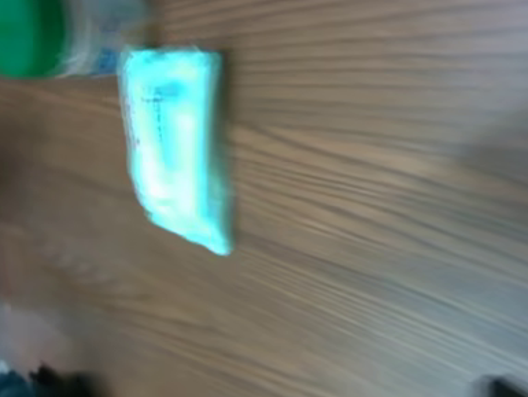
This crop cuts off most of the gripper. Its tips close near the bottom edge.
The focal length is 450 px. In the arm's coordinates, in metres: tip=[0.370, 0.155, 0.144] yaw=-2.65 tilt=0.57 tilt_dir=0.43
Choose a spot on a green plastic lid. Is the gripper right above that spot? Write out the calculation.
Green plastic lid: pixel (17, 13)
Spot straight below the gripper: (464, 202)
Offset right in the picture ≈ -0.220 m
Offset up in the picture ≈ 0.085 m
Picture right, in the arm's axes = (cos(yaw), sin(yaw)) = (cos(-2.65), sin(-2.65)) = (-0.882, -0.472)
Picture up, in the arm's axes = (-sin(yaw), cos(yaw)) = (0.472, -0.882)
Move = offset right × picture right + offset up × picture up = -0.220 × (-0.882, -0.472) + 0.085 × (0.472, -0.882) = (0.234, 0.029) m
Target = tip + move = (0.370, 0.155) + (0.234, 0.029) = (0.604, 0.184) m
Distance to move = √(0.234² + 0.029²) = 0.236 m
Lined up (within 0.02 m)? 0.236 ≥ 0.02, so no
